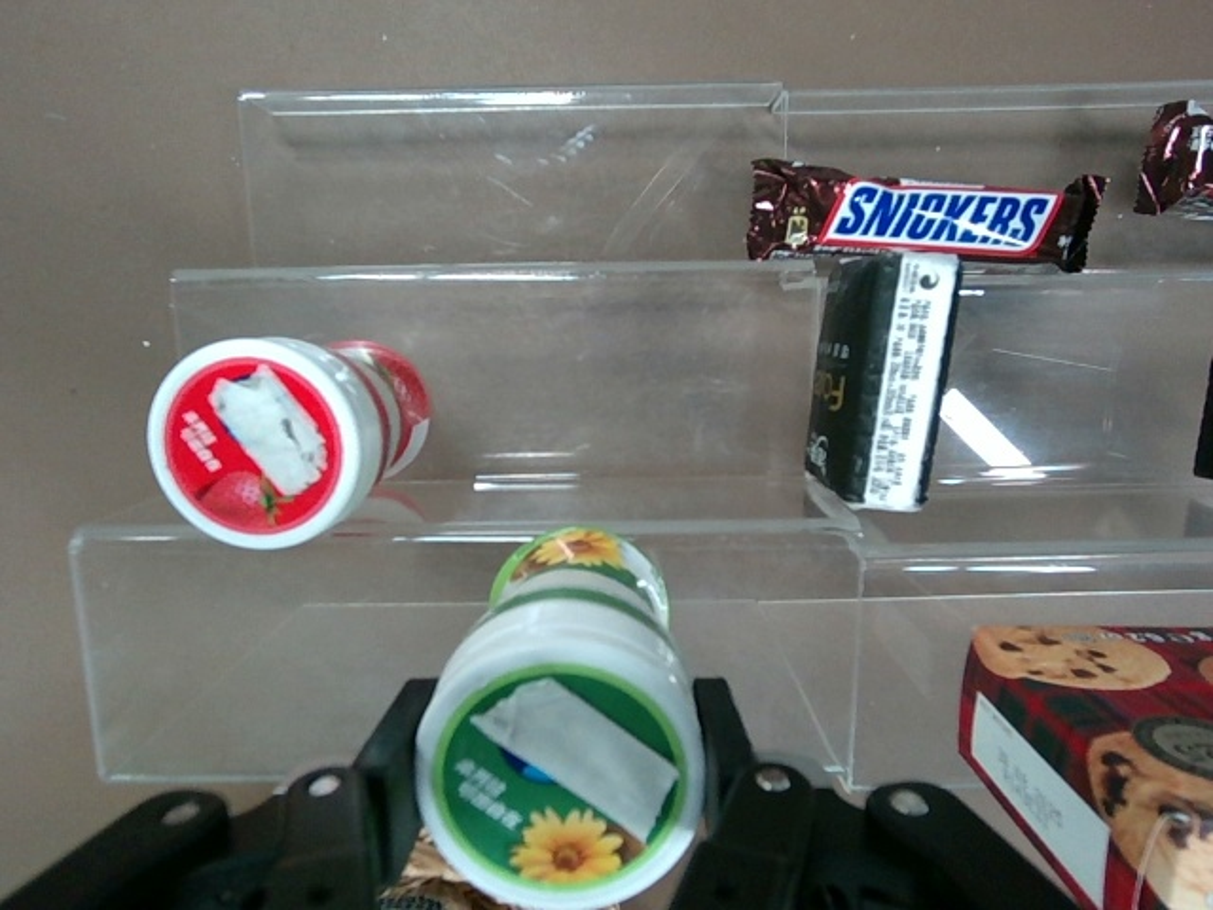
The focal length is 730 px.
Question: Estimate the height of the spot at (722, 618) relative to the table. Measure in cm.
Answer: Approx. 12.8 centimetres.

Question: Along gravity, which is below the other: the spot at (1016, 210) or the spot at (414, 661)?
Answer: The spot at (1016, 210).

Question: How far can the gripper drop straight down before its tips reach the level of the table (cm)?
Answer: Approx. 20.9 centimetres.

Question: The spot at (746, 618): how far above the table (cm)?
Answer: Approx. 12.6 centimetres.

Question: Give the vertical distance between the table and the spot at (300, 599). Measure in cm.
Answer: Approx. 11.6 centimetres.

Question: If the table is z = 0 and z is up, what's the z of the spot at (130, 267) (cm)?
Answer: Approx. 0.0 centimetres.

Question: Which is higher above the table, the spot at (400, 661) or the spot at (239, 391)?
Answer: The spot at (239, 391).

